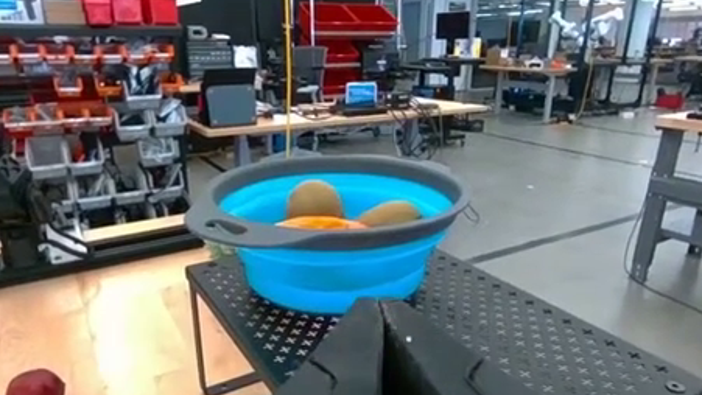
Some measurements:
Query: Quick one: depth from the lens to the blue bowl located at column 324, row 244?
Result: 0.30 m
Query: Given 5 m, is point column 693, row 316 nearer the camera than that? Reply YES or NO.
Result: YES
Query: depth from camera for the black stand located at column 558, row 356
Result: 0.32 m
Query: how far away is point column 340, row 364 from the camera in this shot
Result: 0.07 m
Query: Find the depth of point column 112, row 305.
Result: 0.63 m
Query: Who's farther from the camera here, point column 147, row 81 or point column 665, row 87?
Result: Point column 665, row 87
